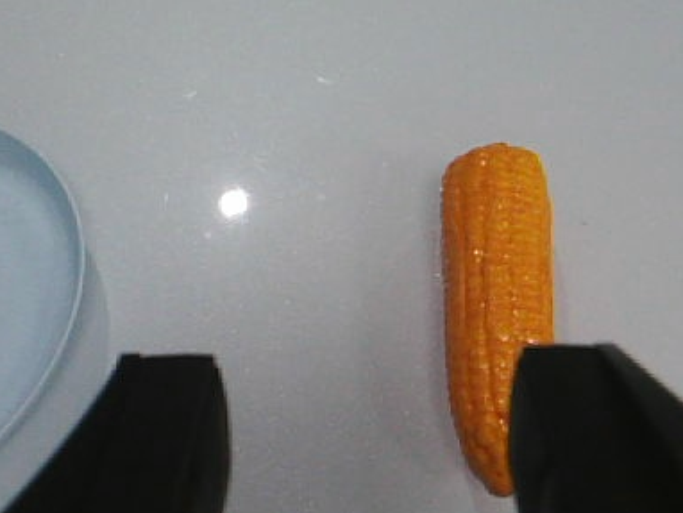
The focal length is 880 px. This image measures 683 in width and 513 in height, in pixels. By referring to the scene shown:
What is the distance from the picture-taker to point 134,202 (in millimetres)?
395

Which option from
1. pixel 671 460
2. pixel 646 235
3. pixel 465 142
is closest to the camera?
pixel 671 460

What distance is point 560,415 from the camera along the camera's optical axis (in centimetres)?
10.1

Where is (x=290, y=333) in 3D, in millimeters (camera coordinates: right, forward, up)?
(-21, 363, -31)

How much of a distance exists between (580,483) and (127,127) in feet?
1.170

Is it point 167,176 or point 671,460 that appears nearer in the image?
point 671,460

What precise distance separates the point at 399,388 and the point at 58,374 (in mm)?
136

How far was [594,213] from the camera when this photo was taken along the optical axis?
385 mm

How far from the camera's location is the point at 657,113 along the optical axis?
40.9 centimetres

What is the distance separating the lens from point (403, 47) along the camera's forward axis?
0.434 meters

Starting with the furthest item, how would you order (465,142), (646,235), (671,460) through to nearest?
(465,142) → (646,235) → (671,460)

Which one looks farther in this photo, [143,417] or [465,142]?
[465,142]

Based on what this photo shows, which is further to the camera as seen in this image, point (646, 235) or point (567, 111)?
point (567, 111)

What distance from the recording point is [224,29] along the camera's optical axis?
1.451 ft

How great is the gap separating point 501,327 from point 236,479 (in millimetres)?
113

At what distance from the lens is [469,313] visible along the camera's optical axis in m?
0.325

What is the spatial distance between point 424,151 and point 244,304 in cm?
11.0

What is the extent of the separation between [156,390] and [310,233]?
28.2cm

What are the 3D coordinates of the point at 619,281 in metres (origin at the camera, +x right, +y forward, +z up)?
(0.116, 0.369, -0.010)

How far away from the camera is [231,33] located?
442 millimetres

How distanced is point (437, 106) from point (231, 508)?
0.663 ft

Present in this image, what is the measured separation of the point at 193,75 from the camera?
1.408 feet

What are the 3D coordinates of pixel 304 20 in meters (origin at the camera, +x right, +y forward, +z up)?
(-0.019, 0.444, 0.121)
